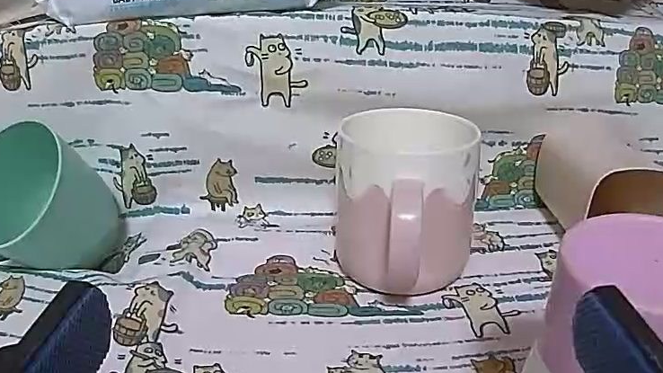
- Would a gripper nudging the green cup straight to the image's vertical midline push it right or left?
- Right.
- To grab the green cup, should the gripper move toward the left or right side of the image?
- Left.
